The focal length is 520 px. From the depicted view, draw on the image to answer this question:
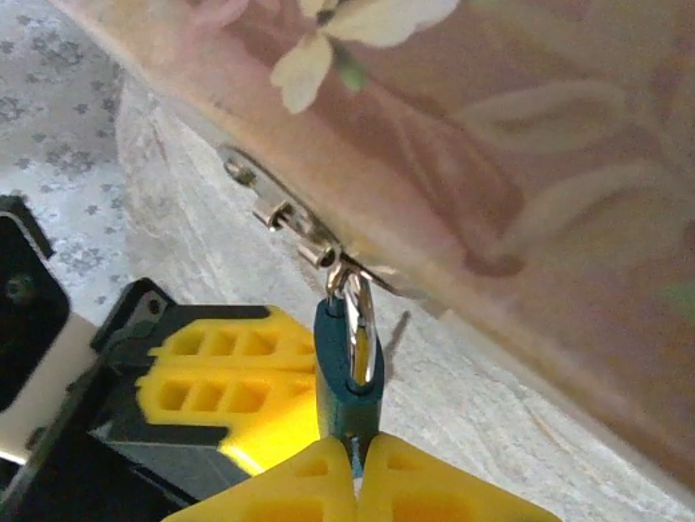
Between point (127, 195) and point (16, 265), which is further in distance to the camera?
point (127, 195)

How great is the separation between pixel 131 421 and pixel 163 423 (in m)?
0.012

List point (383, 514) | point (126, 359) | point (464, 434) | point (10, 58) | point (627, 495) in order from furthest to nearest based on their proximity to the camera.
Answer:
point (10, 58), point (464, 434), point (627, 495), point (126, 359), point (383, 514)

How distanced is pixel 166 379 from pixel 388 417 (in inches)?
6.93

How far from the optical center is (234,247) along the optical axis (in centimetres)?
40.2

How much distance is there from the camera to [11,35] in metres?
0.516

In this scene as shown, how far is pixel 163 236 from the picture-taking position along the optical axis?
50.0cm

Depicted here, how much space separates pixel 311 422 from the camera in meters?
0.127

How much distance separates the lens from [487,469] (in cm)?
25.2

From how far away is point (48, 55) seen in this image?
1.772 feet

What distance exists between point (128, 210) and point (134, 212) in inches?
0.51

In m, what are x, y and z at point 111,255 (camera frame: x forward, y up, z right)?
(0.634, 0.006, -0.287)

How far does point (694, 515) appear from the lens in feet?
0.602

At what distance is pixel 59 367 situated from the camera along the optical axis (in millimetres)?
163

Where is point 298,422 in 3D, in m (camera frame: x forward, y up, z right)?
(0.128, -0.040, -0.012)

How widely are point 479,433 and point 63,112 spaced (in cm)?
54.2

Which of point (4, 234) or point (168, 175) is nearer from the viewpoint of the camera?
point (4, 234)

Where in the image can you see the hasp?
(286,212)
